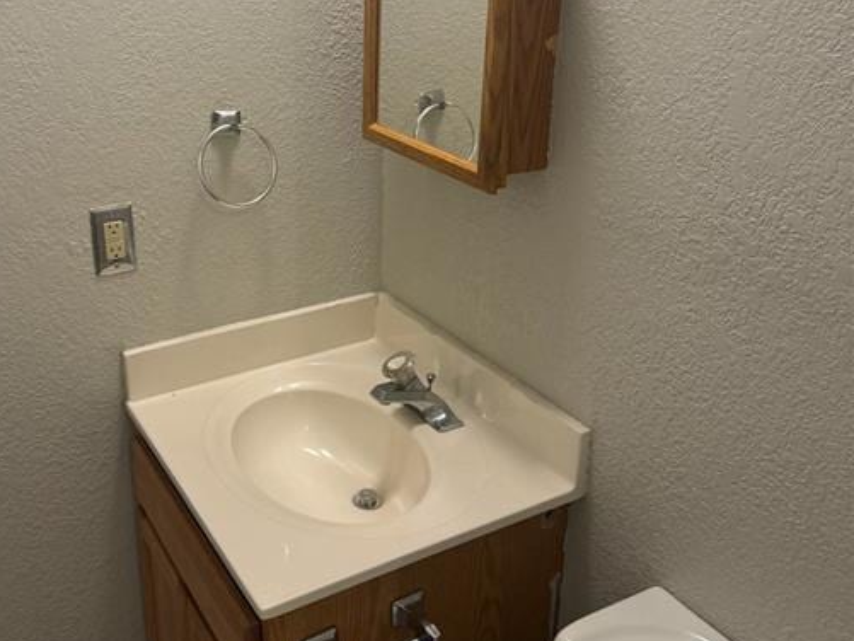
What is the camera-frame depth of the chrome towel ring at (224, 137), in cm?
159.8
